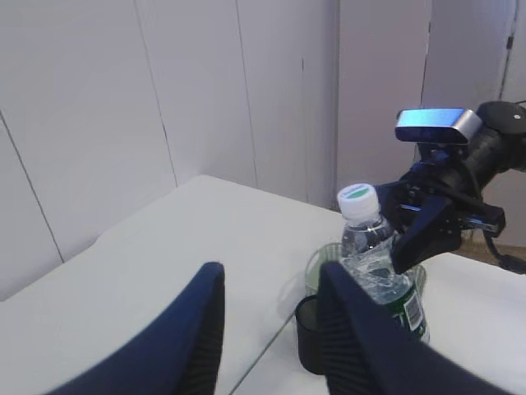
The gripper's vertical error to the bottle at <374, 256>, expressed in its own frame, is 119 millimeters down.
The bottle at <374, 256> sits 265 millimeters from the gripper's fingertips.
